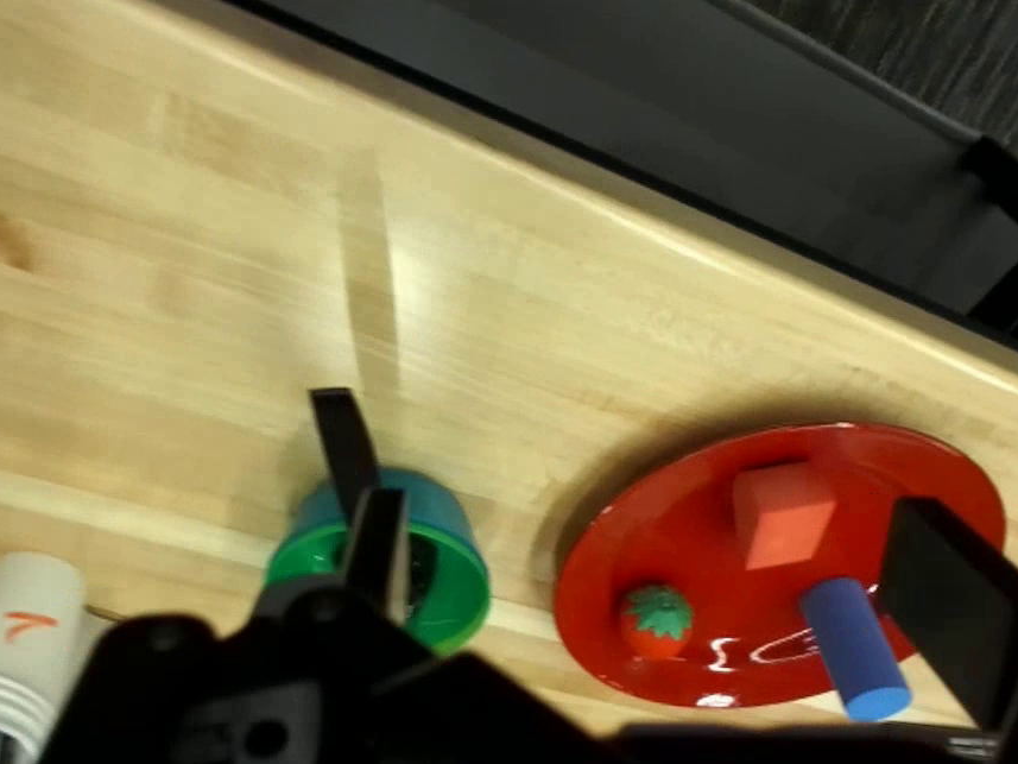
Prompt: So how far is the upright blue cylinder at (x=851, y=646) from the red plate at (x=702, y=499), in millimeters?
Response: 126 millimeters

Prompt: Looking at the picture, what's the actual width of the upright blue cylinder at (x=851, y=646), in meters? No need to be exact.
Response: 0.04 meters

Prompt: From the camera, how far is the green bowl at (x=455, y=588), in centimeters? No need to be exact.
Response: 48 centimeters

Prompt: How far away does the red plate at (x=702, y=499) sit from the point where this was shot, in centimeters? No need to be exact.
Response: 48 centimeters

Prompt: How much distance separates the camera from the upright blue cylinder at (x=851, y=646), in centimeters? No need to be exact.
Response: 50 centimeters

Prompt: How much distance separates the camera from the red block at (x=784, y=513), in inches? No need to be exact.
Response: 17 inches

